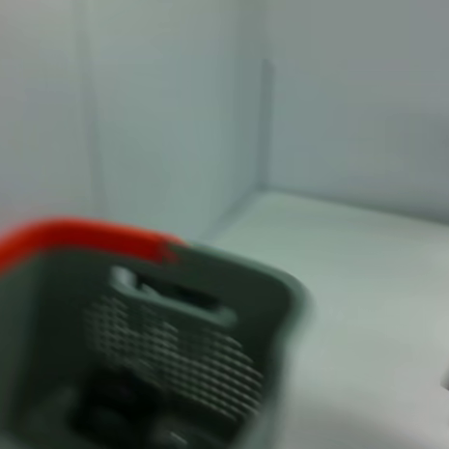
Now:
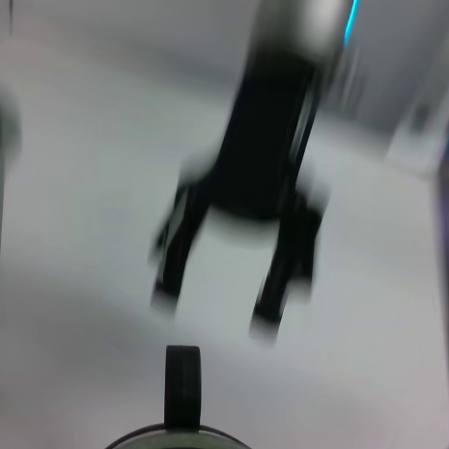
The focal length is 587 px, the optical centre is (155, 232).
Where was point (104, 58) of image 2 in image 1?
[358, 175]
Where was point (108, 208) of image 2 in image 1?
[381, 323]
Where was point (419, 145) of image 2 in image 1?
out of view
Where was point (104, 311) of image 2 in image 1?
[392, 430]
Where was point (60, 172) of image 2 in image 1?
[328, 289]
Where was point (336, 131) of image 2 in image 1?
out of view
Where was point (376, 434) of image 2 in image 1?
out of view
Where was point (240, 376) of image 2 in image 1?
out of view
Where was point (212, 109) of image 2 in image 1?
out of view
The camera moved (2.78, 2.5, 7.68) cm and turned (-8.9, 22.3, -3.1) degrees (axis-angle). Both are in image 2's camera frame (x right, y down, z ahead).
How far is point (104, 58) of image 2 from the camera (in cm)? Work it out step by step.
In image 1: (358, 175)
Lens distortion: small
Without the rotation = (358, 175) rotated by (8.9, -22.3, 3.1) degrees = (129, 90)
Shift in y = 90 − 58 = 32 px
Pixels from centre = 90 − 232 = -142 px
Depth = (focal length × move down − pixels from centre × move ahead) / shift = (587 × 2.5 − (-142) × 7.68) / 32 = (1467.5 − (-1090.56)) / 32 = 2558.06 / 32 = 79.9 cm
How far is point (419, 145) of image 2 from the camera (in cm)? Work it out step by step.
In image 1: out of view, so can't triangulate
Estimated depth ≈ 82.7 cm
